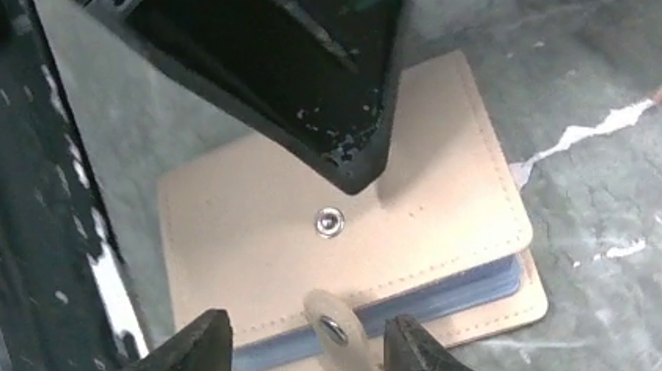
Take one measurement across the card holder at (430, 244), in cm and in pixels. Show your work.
Physical span ≈ 10.6 cm
Edges: (176, 322), (511, 182)
Span in pixels = √((511 − 176)² + (322 − 182)²) = 363 px
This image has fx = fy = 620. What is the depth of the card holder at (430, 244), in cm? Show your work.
Distance = focal length × physical span / span in pixels = 620 × 10.6 / 363 = 18.1 cm
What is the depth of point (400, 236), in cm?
17.0
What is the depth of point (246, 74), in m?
0.125
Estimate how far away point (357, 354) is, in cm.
17.0
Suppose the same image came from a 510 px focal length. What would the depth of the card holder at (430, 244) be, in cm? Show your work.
Distance = focal length × physical span / span in pixels = 510 × 10.6 / 363 = 14.9 cm
